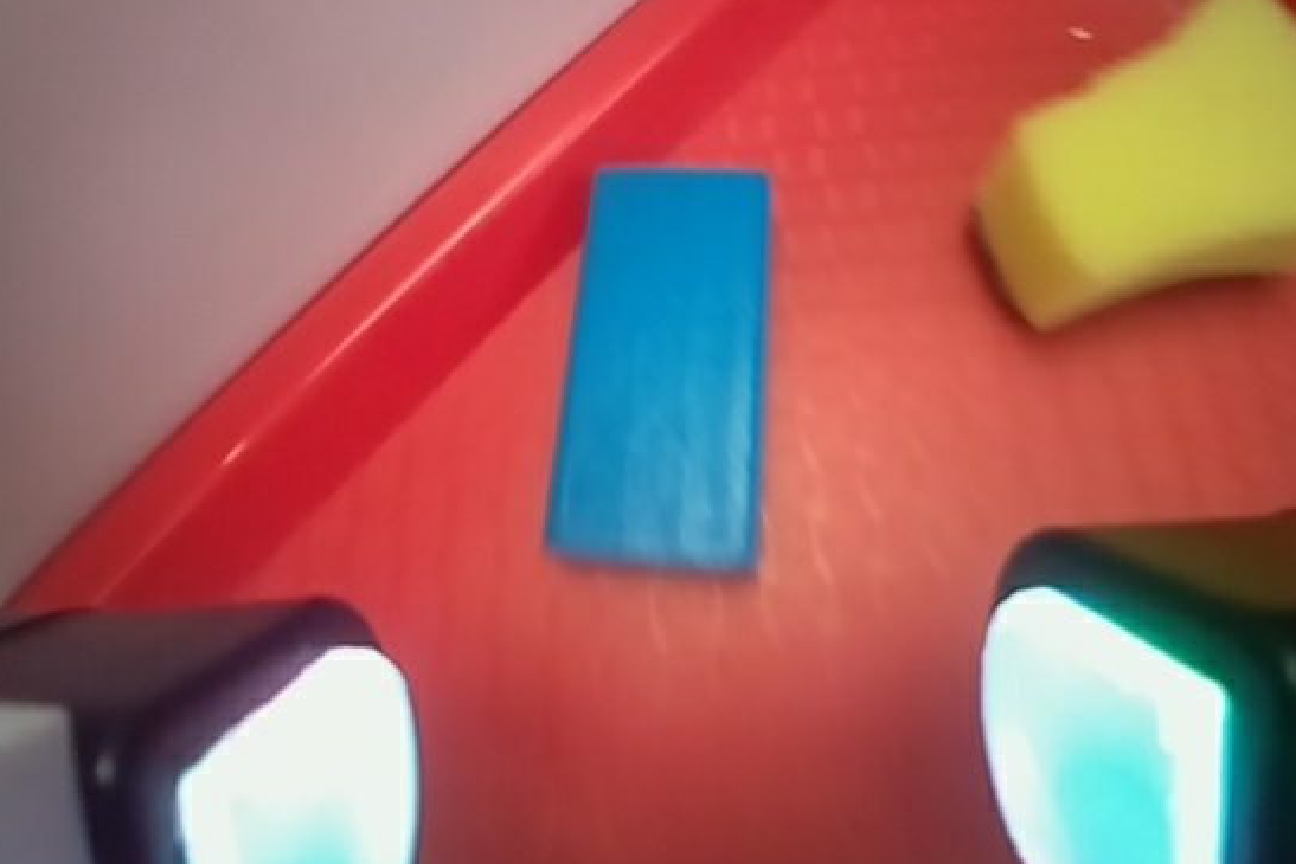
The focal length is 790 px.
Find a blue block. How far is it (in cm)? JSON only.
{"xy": [666, 368], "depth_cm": 12.5}
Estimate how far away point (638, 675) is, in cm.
12.1
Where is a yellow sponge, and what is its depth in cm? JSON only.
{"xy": [1178, 162], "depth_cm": 11.2}
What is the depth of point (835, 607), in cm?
12.3
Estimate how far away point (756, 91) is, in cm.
15.6
